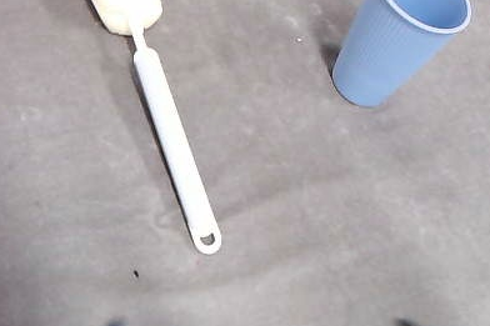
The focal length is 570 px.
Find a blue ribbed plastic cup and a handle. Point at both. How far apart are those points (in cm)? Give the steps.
Blue ribbed plastic cup: pixel (405, 19), depth ≈ 41.4 cm
Handle: pixel (186, 177), depth ≈ 39.6 cm
Difference in the image plane ≈ 19.6 cm
Depth difference = 41.4 - 39.6 = 1.8 cm
Total distance = sqrt(difference in the image plane^2 + depth difference^2) = sqrt(19.6^2 + 1.8^2) = 19.7 cm
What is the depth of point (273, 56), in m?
0.506
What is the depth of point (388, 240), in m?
0.451
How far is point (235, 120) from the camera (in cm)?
45.8
